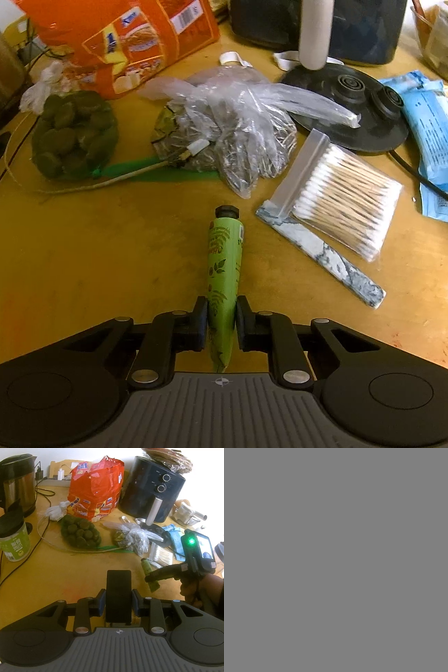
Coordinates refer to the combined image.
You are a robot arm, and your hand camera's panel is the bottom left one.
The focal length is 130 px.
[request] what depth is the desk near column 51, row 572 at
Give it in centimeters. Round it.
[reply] 32 cm
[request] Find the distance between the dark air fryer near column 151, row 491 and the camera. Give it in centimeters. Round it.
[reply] 46 cm
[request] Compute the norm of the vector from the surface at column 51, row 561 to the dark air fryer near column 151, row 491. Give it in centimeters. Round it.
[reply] 46 cm
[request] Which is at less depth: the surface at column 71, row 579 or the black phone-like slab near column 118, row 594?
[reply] The black phone-like slab near column 118, row 594
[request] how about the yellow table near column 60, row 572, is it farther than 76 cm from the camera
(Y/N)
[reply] N
